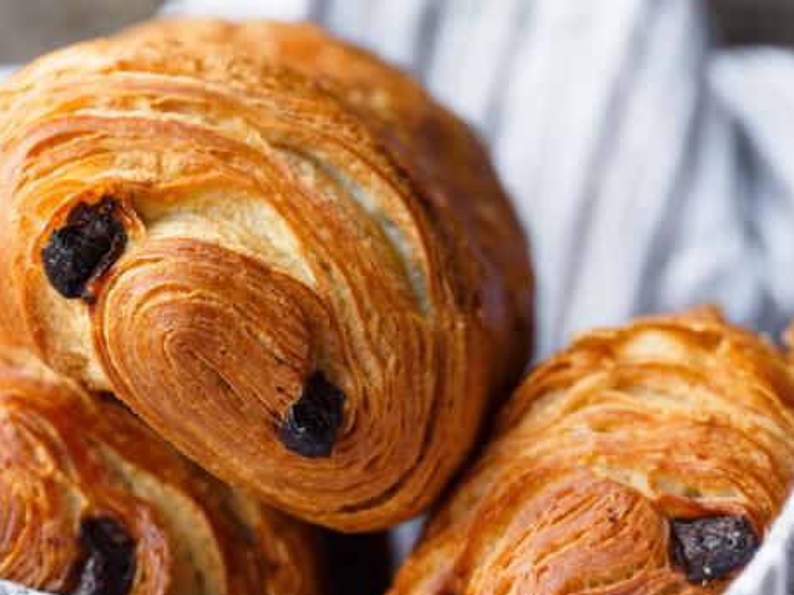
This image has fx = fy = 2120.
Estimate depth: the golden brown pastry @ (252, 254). About 12.0 inches.
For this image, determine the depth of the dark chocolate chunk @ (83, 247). About 12.0 inches.
